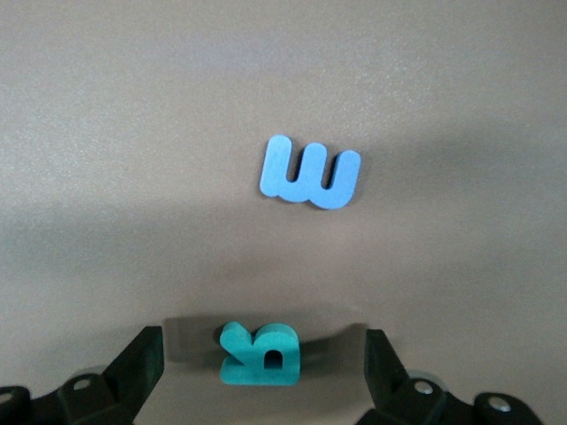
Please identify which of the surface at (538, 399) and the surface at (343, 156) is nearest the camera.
the surface at (343, 156)
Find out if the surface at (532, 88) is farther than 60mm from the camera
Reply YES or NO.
YES
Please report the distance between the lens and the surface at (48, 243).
143mm
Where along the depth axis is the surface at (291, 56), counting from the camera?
133mm
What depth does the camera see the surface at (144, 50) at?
131mm
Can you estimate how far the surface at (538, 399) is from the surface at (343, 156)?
147mm
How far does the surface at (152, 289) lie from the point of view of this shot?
147mm
